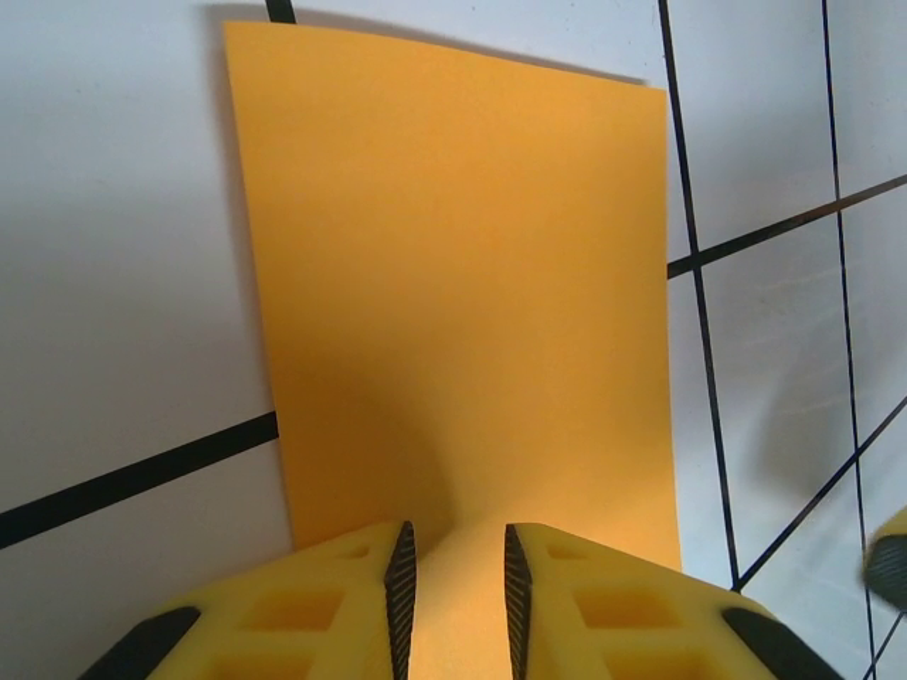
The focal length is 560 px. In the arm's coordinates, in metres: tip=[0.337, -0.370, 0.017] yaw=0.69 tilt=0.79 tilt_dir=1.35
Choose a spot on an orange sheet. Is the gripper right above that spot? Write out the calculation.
Orange sheet: pixel (458, 206)
Going straight down, the gripper lands at: (432, 534)
Offset right in the image ~ 0.004 m
Offset up in the image ~ 0.059 m
Image right, in the arm's axes = (cos(yaw), sin(yaw)) = (cos(0.69), sin(0.69)) = (0.771, 0.637)
Image up, in the arm's axes = (-sin(yaw), cos(yaw)) = (-0.637, 0.771)
Move = offset right * image right + offset up * image up = 0.004 * (0.771, 0.637) + 0.059 * (-0.637, 0.771) = (-0.034, 0.048) m
New position = tip + move = (0.337, -0.370) + (-0.034, 0.048) = (0.303, -0.322) m
Length of the move = sqrt((-0.034)**2 + 0.048**2) = 0.059 m
Lined up (within 0.02 m)? 0.059 >= 0.02, so no
